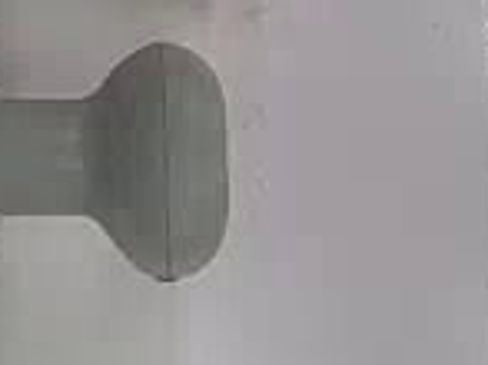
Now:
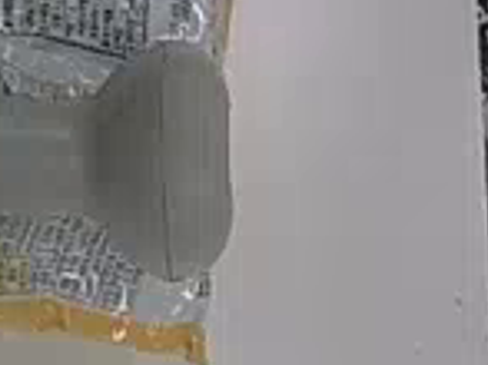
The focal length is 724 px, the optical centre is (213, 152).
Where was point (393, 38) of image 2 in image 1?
out of view
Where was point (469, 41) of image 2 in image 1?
out of view
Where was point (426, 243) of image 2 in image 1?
out of view
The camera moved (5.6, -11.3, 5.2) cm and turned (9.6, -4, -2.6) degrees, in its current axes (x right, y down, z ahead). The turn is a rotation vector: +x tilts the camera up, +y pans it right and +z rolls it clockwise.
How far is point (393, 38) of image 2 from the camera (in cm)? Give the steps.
In image 1: out of view, so can't triangulate
Estimated depth: about 45.1 cm
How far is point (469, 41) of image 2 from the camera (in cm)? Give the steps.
In image 1: out of view, so can't triangulate
Estimated depth: about 49.6 cm
